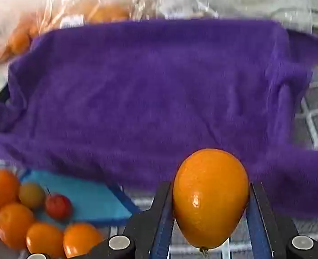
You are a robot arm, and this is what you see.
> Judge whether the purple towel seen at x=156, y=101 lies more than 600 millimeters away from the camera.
no
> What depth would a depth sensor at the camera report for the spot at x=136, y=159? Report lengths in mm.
200 millimeters
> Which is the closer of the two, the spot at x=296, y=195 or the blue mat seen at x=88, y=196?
the spot at x=296, y=195
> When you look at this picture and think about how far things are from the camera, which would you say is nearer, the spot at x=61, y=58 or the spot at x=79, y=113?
the spot at x=79, y=113
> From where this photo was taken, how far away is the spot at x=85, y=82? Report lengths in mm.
332 millimeters
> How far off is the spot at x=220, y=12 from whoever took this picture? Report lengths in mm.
335 millimeters
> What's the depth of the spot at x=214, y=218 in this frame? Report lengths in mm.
100 millimeters
